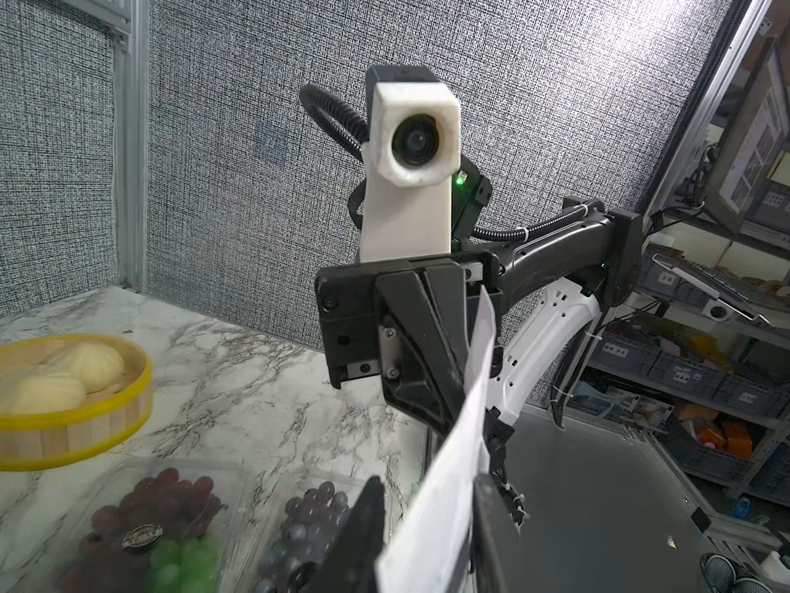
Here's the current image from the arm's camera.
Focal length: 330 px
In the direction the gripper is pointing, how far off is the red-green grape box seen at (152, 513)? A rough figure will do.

5 in

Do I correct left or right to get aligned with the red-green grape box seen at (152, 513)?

left

